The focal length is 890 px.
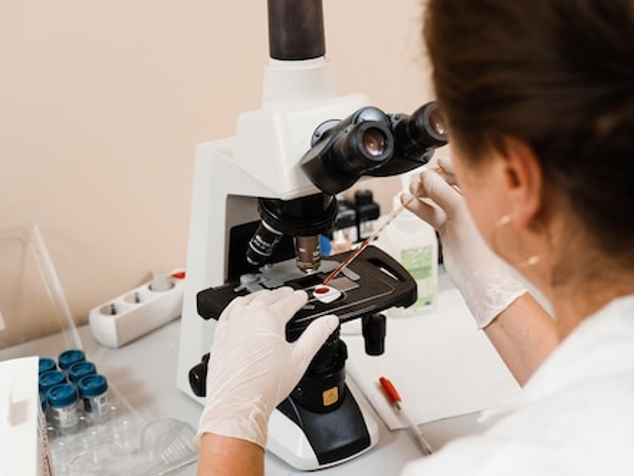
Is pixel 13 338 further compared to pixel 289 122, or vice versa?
pixel 13 338

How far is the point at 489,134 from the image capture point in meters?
0.71

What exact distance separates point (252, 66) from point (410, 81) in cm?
39

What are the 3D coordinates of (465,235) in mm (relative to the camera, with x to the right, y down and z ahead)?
(217, -4, 1307)

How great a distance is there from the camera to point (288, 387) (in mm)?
1109

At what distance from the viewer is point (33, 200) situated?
5.05ft

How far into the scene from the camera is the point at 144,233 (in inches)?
65.9

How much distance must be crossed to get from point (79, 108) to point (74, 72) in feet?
0.20

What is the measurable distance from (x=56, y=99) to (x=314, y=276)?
588 millimetres

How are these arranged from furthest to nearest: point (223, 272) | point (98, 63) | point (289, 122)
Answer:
point (98, 63) > point (223, 272) > point (289, 122)

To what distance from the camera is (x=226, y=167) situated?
121 centimetres

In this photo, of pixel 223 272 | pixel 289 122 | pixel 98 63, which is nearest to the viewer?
pixel 289 122

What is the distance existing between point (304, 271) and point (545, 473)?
0.61 metres

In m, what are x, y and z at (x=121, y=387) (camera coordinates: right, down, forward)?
(-0.32, 0.24, 1.43)

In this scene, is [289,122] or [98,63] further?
[98,63]

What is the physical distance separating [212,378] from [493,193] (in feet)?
1.57

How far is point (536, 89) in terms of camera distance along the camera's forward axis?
2.11 feet

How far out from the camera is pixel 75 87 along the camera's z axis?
1511 millimetres

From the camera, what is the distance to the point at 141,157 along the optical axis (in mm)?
1614

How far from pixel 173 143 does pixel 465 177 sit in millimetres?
933

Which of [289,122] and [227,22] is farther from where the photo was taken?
[227,22]

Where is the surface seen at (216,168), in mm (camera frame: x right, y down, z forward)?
(-140, -96, 1234)

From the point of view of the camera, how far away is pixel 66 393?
128cm
